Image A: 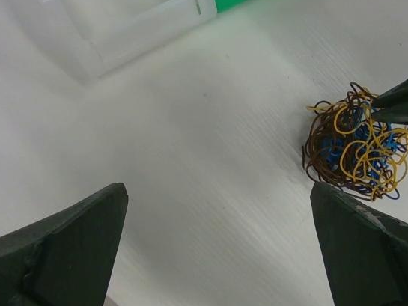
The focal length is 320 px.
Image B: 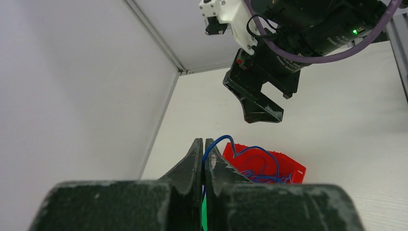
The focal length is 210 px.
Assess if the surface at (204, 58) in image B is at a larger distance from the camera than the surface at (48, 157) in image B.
yep
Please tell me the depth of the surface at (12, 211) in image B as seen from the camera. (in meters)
0.427 m
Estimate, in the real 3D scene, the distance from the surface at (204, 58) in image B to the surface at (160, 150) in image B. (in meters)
0.424 m
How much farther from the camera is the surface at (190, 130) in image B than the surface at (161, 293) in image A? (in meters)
0.419 m
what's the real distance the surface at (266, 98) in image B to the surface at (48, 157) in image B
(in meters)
0.516 m
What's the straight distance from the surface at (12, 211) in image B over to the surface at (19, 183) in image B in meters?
0.056 m
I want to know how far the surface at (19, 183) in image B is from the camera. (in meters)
0.439 m
